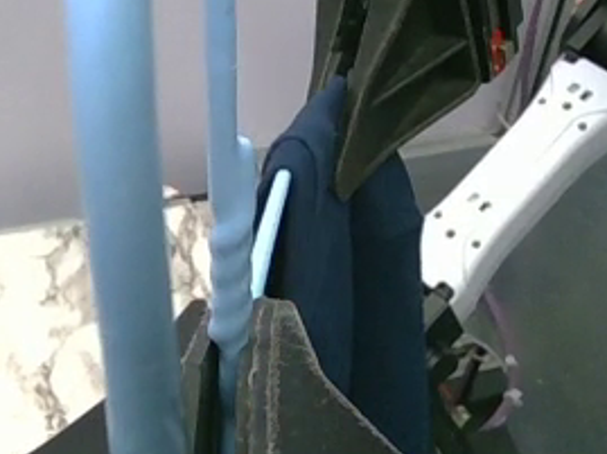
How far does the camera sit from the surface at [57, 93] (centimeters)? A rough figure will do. About 77 cm.
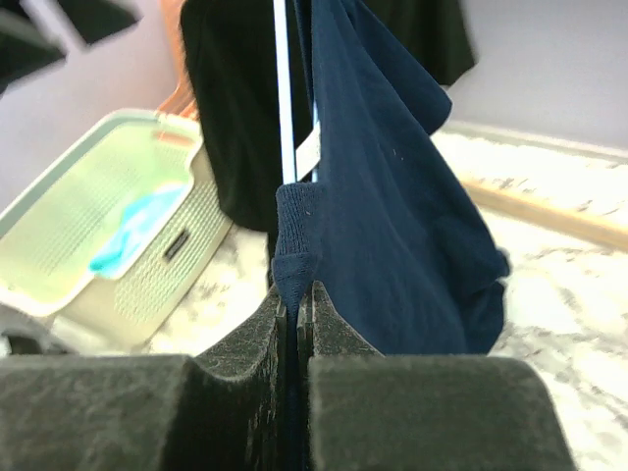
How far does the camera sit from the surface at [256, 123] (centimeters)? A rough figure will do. About 43 cm.
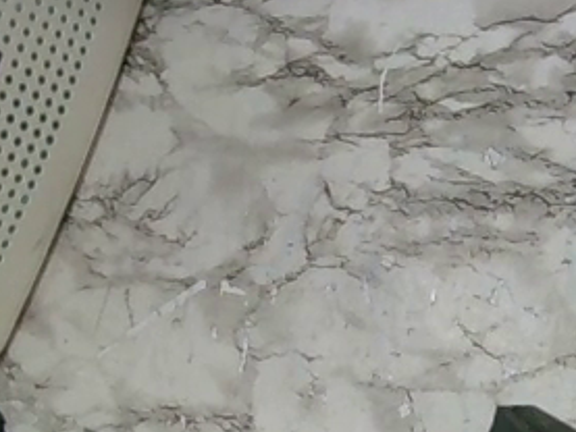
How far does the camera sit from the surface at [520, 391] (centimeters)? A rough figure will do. About 34 cm.
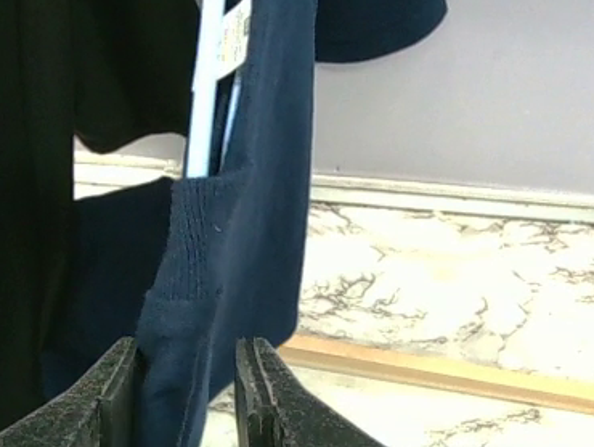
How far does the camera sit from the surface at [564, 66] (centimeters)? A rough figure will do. About 52 cm.
